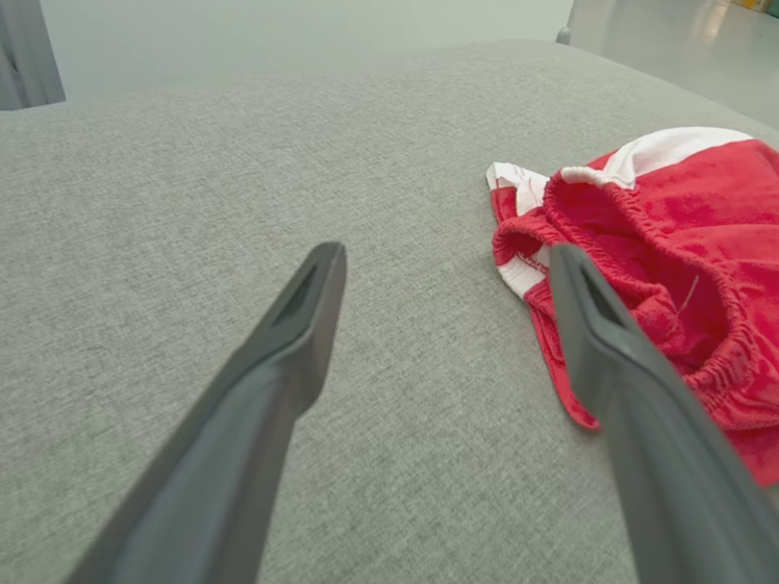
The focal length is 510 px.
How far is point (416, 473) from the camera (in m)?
0.15
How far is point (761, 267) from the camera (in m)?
0.20
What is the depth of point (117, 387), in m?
0.15
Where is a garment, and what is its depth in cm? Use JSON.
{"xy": [733, 322], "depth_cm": 18.2}
